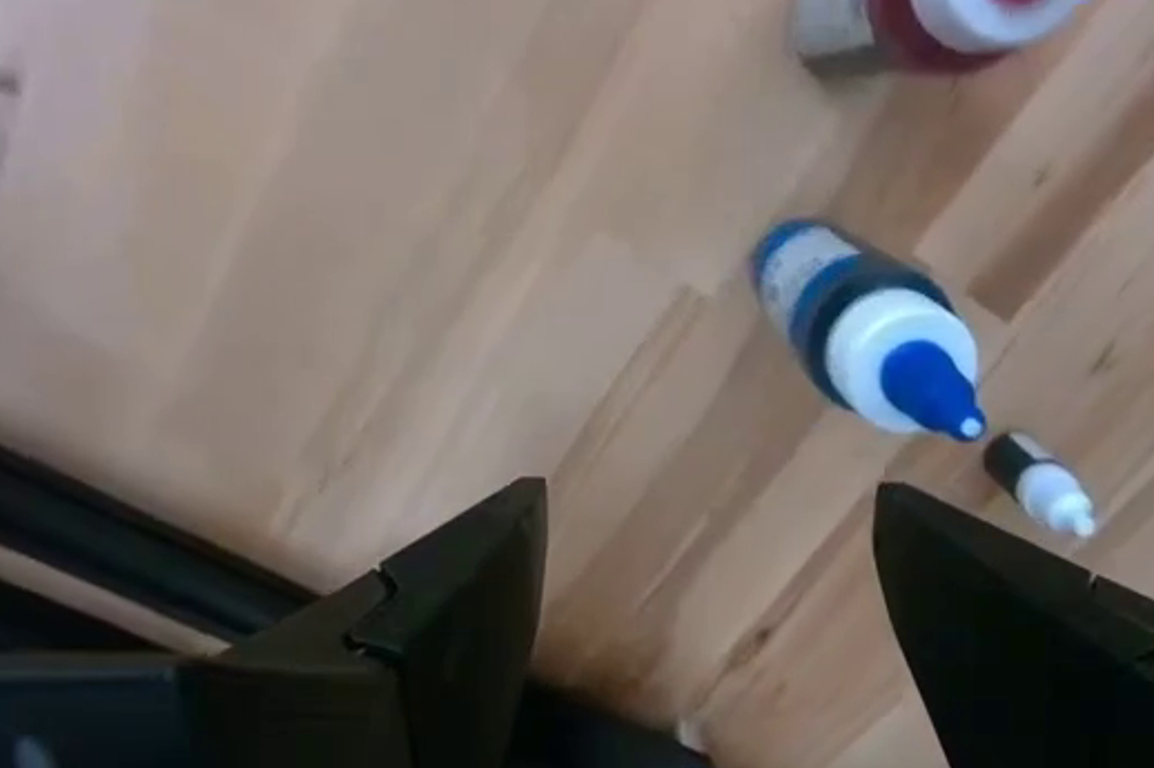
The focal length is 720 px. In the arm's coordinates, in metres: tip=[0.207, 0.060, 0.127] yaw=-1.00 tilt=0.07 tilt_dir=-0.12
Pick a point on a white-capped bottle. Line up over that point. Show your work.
White-capped bottle: pixel (1025, 473)
Where the gripper would land: (672, 331)
Gap right in the image ≈ 0.114 m
Gap up in the image ≈ -0.044 m
Image right, in the arm's axes = (cos(yaw), sin(yaw)) = (cos(-1.00), sin(-1.00)) = (0.540, -0.841)
Image up, in the arm's axes = (-sin(yaw), cos(yaw)) = (0.841, 0.540)
Move = gap right * image right + gap up * image up = 0.114 * (0.540, -0.841) + (-0.044) * (0.841, 0.540) = (0.025, -0.120) m
New position = tip + move = (0.207, 0.060) + (0.025, -0.120) = (0.232, -0.060) m
Length of the move = sqrt(0.025^2 + (-0.120)^2) = 0.123 m
Lined up to begin with (within 0.02 m)? 0.123 >= 0.02, so no
